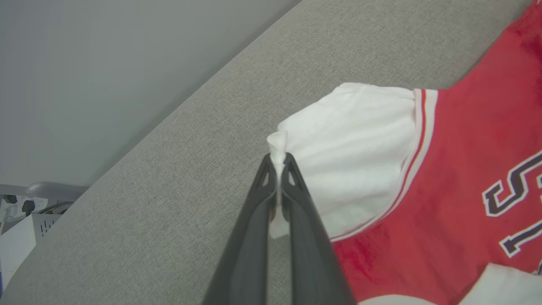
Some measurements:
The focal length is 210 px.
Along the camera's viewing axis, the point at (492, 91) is 18 centimetres out.
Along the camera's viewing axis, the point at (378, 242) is 16 centimetres out.
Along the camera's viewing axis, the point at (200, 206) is 20 centimetres out.
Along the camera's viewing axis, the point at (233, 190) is 20 centimetres out.
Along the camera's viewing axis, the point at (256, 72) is 25 centimetres out.
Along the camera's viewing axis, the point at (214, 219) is 19 centimetres out.
